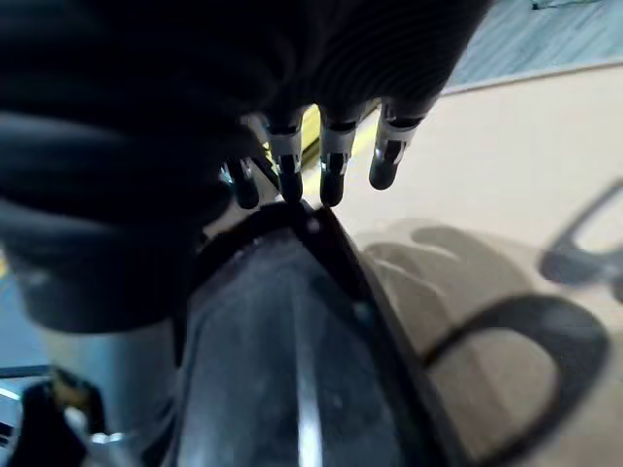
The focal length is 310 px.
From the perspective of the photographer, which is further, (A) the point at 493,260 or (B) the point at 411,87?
(A) the point at 493,260

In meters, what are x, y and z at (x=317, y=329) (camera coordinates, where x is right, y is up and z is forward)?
(0.009, -0.034, 0.131)

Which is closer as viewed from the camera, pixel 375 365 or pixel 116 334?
pixel 116 334

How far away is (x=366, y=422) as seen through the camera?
0.362 ft

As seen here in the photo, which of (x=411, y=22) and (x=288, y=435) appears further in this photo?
(x=288, y=435)

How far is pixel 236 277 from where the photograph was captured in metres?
0.157

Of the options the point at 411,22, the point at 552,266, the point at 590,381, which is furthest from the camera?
the point at 552,266

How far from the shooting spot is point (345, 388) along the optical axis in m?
0.117

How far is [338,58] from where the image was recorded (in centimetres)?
6.5

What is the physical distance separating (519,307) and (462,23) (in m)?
0.101

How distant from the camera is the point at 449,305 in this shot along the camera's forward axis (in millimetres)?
135

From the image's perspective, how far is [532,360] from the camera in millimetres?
104

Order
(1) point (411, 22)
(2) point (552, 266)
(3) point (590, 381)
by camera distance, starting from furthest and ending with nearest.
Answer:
1. (2) point (552, 266)
2. (3) point (590, 381)
3. (1) point (411, 22)

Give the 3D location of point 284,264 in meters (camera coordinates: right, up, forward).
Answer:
(-0.006, -0.007, 0.152)

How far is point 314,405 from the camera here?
0.114m

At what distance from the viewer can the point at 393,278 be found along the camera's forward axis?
0.163 metres

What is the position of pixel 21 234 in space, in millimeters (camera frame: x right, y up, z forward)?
(-44, 2, 49)

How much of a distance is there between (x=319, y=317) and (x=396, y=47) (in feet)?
0.332

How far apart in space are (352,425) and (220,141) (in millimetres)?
103

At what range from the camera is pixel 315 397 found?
0.115 metres

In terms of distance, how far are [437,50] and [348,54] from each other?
0.80 inches

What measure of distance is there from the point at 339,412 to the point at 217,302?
74 millimetres

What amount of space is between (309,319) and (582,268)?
0.105m
